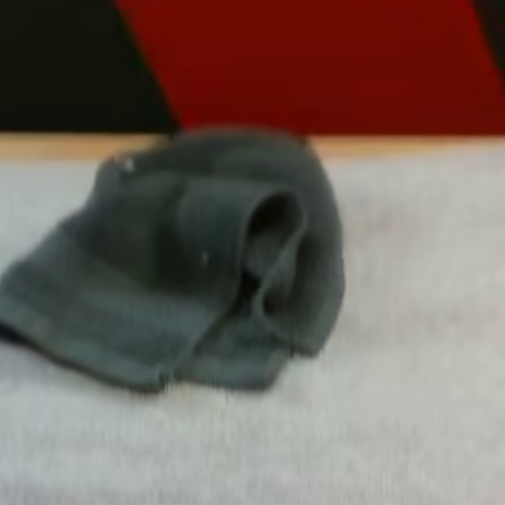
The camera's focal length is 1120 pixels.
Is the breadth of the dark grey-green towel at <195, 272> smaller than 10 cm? no
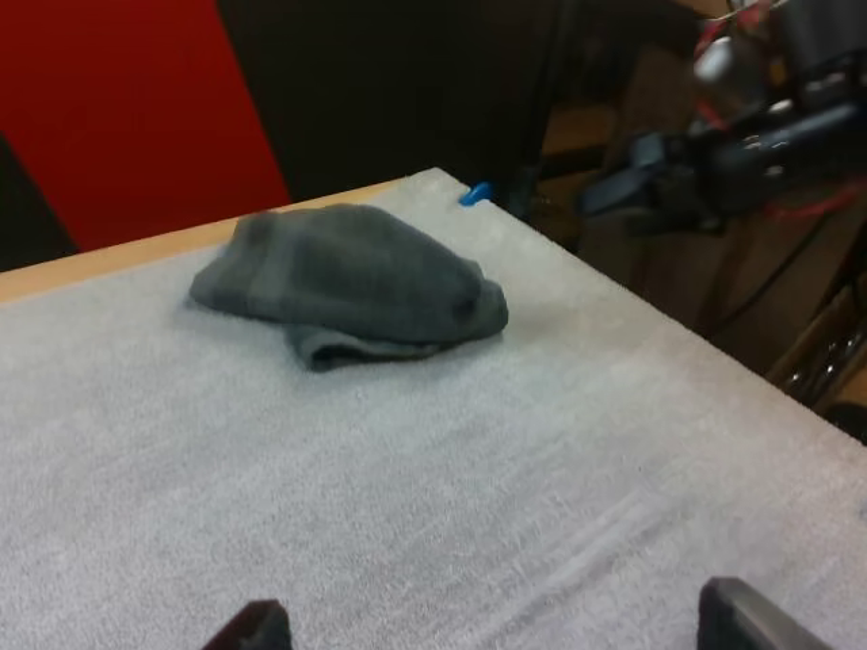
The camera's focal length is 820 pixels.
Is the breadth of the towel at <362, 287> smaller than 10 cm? no
